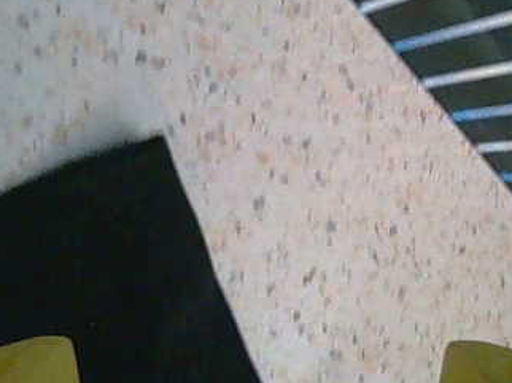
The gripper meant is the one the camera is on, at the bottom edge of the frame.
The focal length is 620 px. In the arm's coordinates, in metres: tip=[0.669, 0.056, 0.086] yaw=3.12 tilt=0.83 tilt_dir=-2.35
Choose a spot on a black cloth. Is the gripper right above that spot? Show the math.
Black cloth: at (58, 272)
Spot straight below the gripper: (95, 310)
Error right in the image ≈ -0.009 m
Error up in the image ≈ 0.010 m
Image right, in the arm's axes = (cos(yaw), sin(yaw)) = (cos(3.12), sin(3.12)) = (-1.000, 0.022)
Image up, in the arm's axes = (-sin(yaw), cos(yaw)) = (-0.022, -1.000)
Move = error right × image right + error up × image up = -0.009 × (-1.000, 0.022) + 0.010 × (-0.022, -1.000) = (0.009, -0.010) m
Target = tip + move = (0.669, 0.056) + (0.009, -0.010) = (0.678, 0.046) m
Distance to move = √(0.009² + (-0.010)²) = 0.013 m
Lined up (within 0.02 m)? 0.013 < 0.02, so yes
